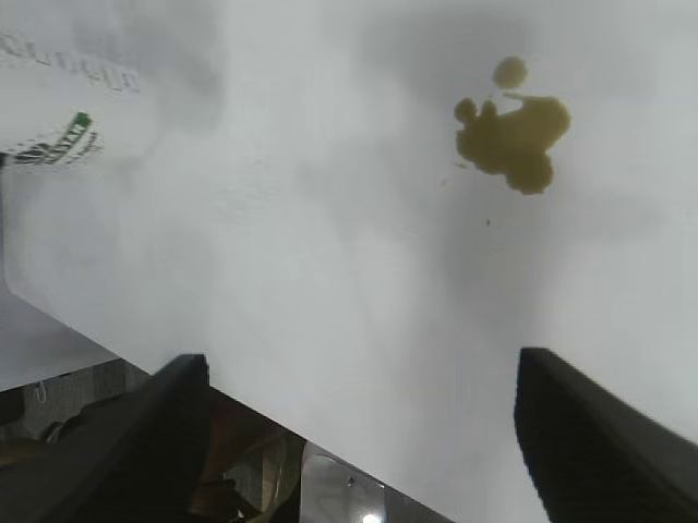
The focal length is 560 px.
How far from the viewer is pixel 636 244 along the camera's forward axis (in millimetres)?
286

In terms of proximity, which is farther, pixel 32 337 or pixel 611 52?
pixel 32 337

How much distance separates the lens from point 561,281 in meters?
0.309

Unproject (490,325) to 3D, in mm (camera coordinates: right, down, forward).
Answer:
(82, 45, 334)

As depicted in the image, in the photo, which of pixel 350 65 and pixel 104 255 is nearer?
pixel 350 65

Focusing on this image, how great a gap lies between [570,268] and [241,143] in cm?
26.4

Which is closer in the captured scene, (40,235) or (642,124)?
(642,124)

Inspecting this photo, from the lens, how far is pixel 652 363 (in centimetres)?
28.6

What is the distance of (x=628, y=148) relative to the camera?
285mm

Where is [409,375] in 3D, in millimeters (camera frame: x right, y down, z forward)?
(37, 83, 368)

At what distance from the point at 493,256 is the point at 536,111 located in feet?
0.278

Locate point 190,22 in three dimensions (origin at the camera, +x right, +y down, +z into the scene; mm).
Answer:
(-134, -188, 466)

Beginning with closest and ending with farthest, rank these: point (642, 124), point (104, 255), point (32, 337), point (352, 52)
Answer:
1. point (642, 124)
2. point (352, 52)
3. point (104, 255)
4. point (32, 337)

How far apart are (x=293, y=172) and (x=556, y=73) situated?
0.193 metres

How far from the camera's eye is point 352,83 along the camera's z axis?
14.86 inches

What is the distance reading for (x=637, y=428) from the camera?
86 mm

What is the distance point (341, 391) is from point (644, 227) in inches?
8.82

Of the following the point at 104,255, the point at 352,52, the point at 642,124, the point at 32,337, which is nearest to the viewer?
the point at 642,124

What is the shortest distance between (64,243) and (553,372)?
607mm

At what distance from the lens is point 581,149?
29.8cm

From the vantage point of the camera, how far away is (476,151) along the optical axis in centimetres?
33.2

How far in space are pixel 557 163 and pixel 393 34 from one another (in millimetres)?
135

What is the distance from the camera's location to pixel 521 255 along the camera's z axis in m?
0.320
